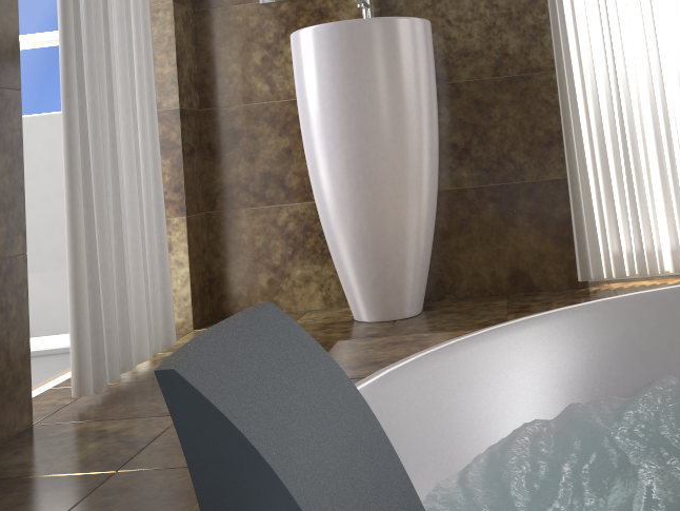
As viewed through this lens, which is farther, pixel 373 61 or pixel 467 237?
pixel 467 237

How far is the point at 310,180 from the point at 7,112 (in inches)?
52.6

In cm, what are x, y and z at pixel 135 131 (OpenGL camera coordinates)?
(-57, 34, -255)

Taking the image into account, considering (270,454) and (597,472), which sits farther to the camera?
(597,472)

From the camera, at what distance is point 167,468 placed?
67.9 inches

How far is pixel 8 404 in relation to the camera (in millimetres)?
2036

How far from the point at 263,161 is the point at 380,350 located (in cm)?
149

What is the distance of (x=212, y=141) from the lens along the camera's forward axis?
3.24m

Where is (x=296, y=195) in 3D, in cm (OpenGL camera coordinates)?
(-15, 20, -320)

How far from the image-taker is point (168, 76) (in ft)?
9.95

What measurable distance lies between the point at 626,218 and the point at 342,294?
98cm

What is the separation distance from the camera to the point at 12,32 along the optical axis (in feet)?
6.62

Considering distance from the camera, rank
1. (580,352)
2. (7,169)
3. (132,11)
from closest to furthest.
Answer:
1. (580,352)
2. (7,169)
3. (132,11)

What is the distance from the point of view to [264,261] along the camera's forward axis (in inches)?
128

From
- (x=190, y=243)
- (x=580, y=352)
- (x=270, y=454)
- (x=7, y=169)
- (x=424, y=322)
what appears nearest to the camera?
(x=270, y=454)

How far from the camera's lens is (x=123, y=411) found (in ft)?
7.07

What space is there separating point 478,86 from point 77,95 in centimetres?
140

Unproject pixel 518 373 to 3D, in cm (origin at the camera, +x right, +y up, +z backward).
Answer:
(27, -17, -145)

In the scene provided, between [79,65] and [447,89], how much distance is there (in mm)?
1324

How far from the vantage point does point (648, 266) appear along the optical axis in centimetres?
297

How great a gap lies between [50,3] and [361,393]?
2288mm

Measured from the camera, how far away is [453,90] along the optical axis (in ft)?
10.1

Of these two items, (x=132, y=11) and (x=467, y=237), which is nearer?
(x=132, y=11)
